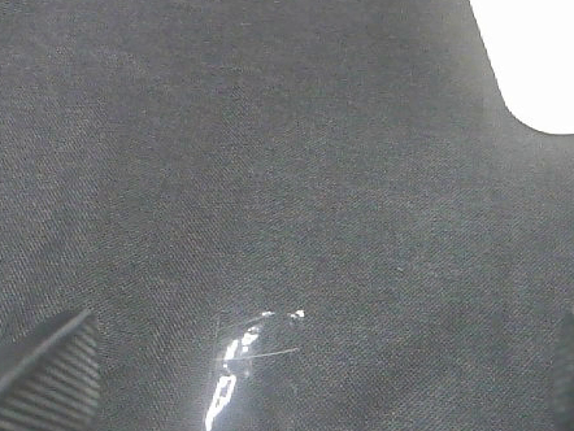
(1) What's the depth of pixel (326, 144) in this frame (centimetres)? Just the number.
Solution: 41.1
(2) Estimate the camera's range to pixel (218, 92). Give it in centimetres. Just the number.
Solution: 43.3
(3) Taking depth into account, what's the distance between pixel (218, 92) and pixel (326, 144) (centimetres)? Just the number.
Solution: 8.2
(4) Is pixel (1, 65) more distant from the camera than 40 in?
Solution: no
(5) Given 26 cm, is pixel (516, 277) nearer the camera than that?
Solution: no
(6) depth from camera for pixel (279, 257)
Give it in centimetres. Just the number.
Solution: 37.0
